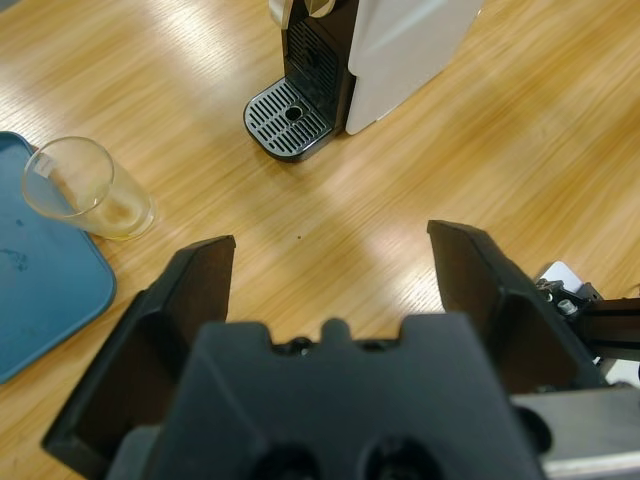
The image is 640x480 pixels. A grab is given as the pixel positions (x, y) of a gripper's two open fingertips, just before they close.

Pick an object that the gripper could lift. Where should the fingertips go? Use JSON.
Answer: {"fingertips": [[55, 231], [121, 151]]}

